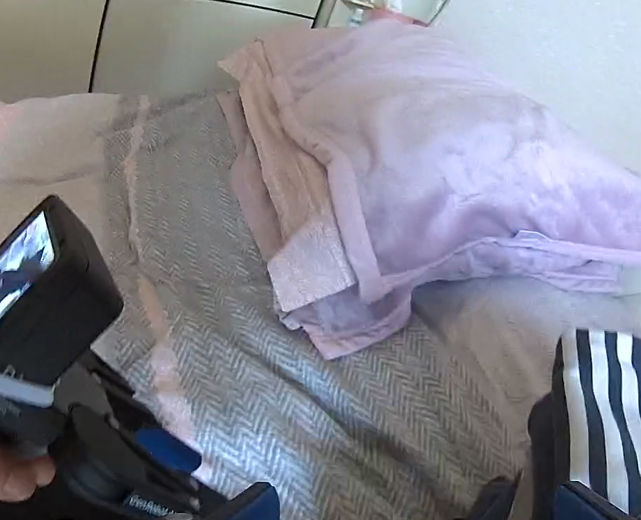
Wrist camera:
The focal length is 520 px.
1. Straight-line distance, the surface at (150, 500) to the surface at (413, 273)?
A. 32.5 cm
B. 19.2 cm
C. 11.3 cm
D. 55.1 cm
A.
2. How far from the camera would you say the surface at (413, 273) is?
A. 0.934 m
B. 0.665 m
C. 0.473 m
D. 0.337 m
C.
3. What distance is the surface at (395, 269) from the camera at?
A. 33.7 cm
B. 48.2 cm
B.
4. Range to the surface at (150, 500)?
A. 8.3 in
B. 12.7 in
A.
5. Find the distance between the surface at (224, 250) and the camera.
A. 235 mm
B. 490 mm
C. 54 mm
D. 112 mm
B.
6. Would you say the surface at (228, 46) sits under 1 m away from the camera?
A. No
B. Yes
A.
